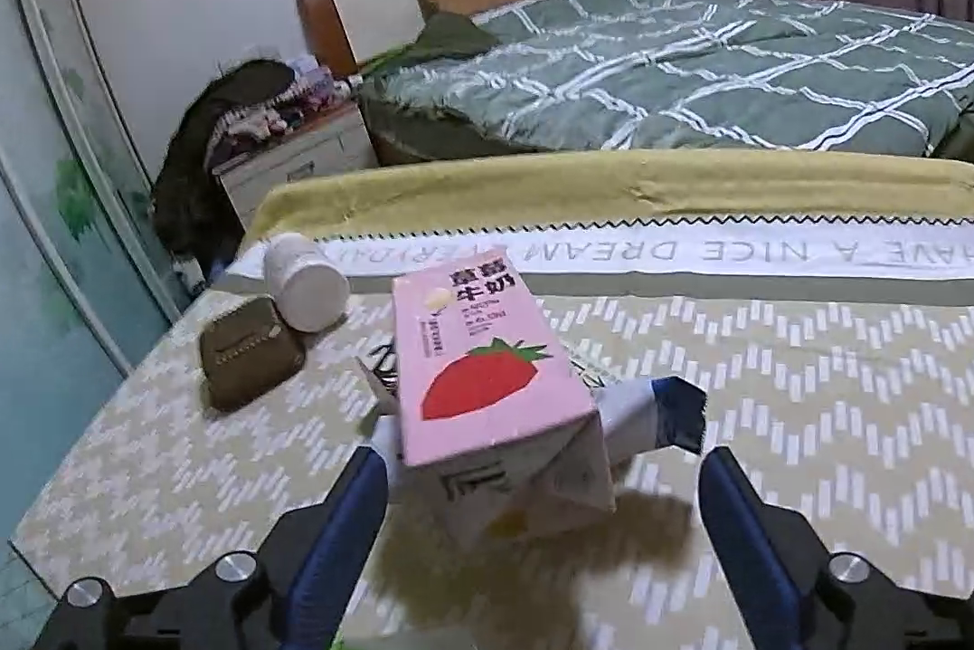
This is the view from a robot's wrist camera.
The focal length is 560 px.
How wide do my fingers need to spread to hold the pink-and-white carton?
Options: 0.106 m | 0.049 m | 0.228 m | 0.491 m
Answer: 0.049 m
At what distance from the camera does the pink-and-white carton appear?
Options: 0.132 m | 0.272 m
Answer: 0.132 m
